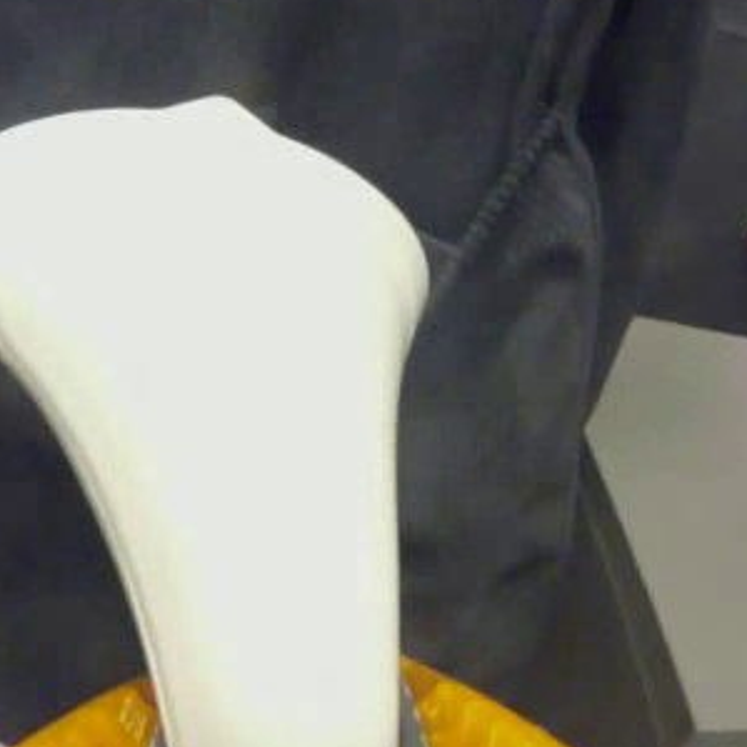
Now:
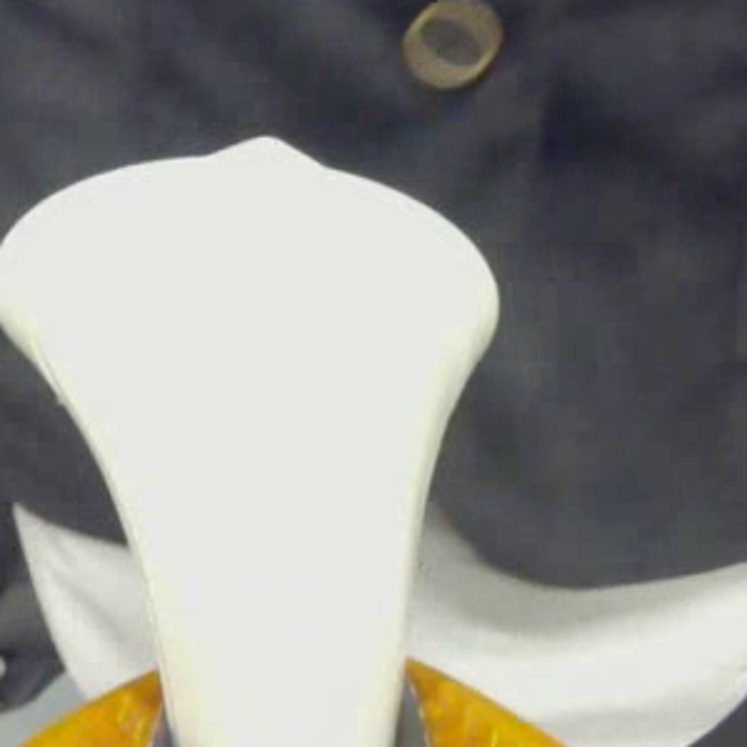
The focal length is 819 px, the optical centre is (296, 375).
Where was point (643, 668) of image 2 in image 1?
out of view
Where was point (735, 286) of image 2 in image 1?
hidden
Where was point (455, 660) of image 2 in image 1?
out of view
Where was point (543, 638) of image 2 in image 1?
out of view
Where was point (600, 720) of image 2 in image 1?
out of view
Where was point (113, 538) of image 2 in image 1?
out of view
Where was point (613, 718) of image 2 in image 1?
out of view
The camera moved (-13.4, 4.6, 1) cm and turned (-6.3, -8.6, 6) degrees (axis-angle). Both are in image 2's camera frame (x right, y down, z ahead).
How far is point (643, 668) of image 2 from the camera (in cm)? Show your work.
Match in image 1: out of view, so can't triangulate
Depth by eye: about 30.0 cm
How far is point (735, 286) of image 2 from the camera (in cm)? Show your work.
Match in image 1: hidden, so can't triangulate
Depth by eye: about 22.2 cm
